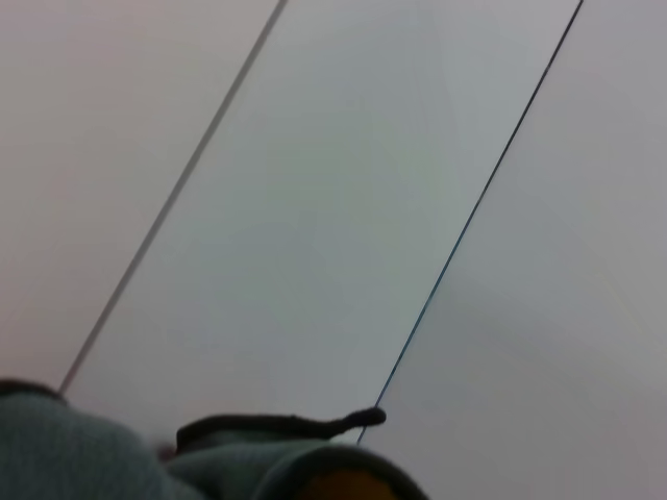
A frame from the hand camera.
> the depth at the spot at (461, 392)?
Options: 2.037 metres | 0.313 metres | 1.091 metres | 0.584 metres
0.584 metres
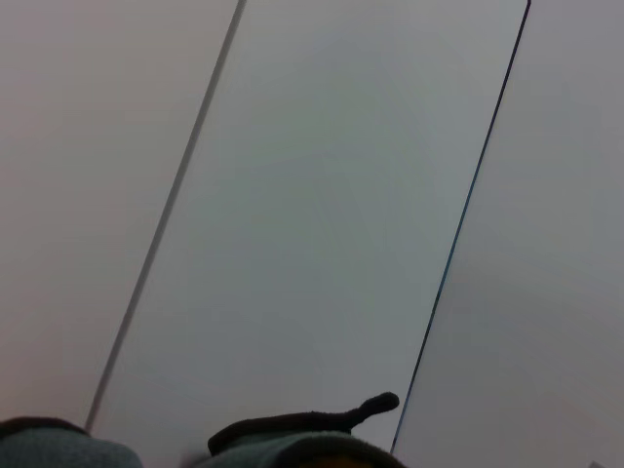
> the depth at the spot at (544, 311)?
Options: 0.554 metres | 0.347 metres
0.554 metres
